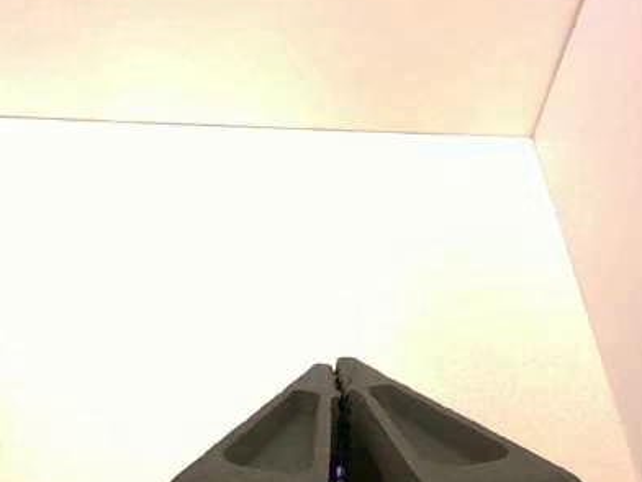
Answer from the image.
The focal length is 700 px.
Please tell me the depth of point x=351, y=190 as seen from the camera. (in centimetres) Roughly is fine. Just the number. 61
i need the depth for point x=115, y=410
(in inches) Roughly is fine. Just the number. 18
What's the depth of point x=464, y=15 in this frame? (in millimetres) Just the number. 589
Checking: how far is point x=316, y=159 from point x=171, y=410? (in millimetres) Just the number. 273
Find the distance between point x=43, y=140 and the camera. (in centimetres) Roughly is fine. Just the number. 62
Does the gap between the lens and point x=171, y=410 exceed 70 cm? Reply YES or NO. NO
